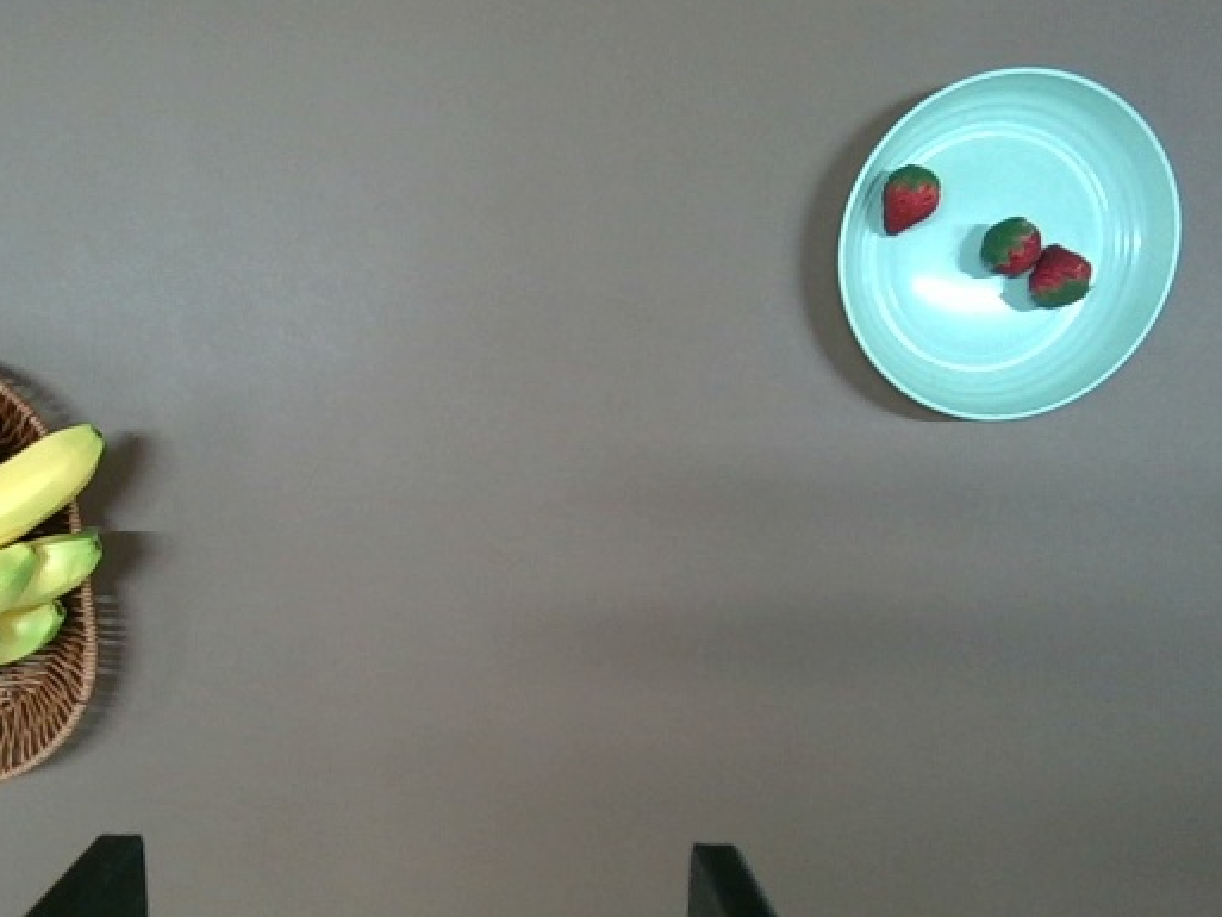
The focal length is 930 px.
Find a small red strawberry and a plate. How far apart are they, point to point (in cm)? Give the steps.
Small red strawberry: pixel (911, 191), depth ≈ 52.2 cm
Plate: pixel (1044, 144), depth ≈ 54.0 cm
Gap in the image plane ≈ 9.5 cm
Depth gap = 54.0 - 52.2 = 1.8 cm
Straight-line distance = √(gap in the image plane² + depth gap²) = √(9.5² + 1.8²) = 9.7 cm
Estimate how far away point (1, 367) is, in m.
0.58
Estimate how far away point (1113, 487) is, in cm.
58.3
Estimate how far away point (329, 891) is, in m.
0.64
